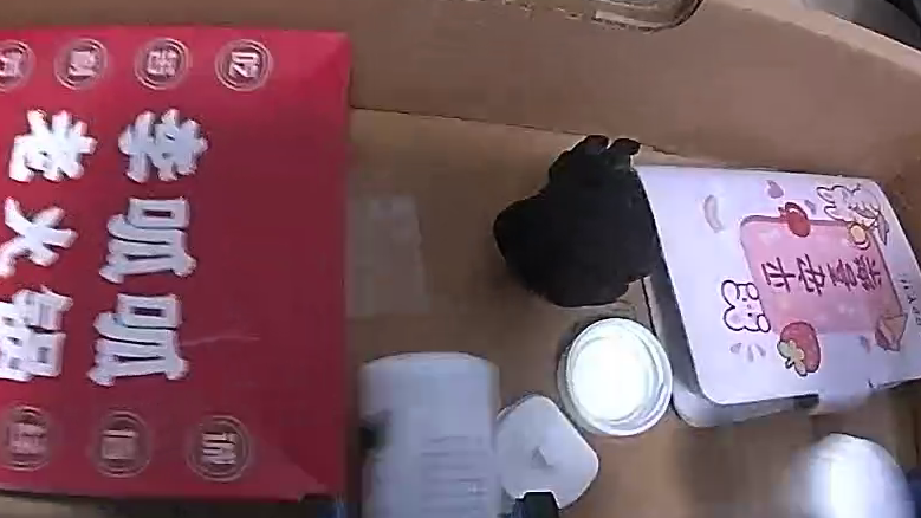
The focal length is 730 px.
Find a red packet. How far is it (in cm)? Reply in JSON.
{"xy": [101, 261], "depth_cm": 13.5}
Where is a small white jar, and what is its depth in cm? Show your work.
Location: (613, 374)
Opposite edges: (615, 317), (615, 436)
Apparent size = 436 − 317 = 119 px
Real size ≈ 3.0 cm
Depth = focal length × real size ÷ apparent size = 730 × 3.0 ÷ 119 = 18.4 cm
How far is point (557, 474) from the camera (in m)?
0.166
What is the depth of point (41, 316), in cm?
12.9
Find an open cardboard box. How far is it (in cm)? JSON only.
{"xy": [667, 25], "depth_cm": 15.7}
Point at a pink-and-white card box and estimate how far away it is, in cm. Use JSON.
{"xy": [798, 284], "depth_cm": 18.5}
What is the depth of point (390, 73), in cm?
17.5
